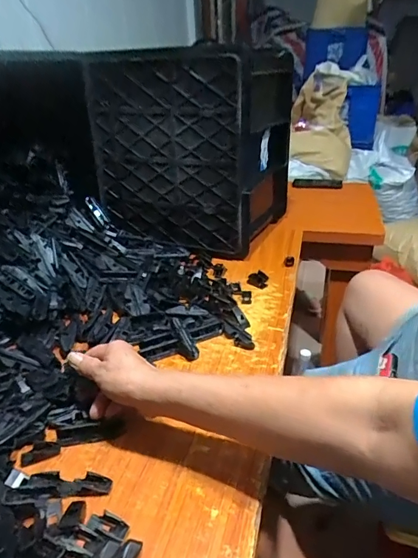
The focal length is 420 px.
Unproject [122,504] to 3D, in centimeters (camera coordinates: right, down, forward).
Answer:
(-8.6, 22.3, 42.1)

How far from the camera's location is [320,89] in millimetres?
2379

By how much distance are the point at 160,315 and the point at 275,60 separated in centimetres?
73.8

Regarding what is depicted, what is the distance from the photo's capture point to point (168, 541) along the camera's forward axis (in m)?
0.384

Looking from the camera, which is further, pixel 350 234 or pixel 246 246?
pixel 350 234

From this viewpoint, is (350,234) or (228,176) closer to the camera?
(228,176)

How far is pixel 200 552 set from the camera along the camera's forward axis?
1.227 feet

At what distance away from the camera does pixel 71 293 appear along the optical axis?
733 millimetres

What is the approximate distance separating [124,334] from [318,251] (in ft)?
2.062

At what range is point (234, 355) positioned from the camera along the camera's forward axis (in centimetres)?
62.4

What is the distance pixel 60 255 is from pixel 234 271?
0.337 meters

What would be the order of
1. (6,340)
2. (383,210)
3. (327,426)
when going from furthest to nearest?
(383,210), (6,340), (327,426)

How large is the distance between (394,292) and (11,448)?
2.605 feet

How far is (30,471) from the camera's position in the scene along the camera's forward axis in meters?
0.458

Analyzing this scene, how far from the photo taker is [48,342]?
665mm

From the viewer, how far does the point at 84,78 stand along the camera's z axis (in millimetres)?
800

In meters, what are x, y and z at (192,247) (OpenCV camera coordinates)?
(-0.037, -0.070, 0.948)

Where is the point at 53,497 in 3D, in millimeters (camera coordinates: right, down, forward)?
(-154, 216, 421)

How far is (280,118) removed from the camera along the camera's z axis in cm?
100.2

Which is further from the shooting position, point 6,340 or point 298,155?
point 298,155

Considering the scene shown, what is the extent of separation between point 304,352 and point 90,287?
719 mm

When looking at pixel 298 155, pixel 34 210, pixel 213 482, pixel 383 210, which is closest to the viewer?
pixel 213 482

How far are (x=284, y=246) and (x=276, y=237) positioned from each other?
3.2cm
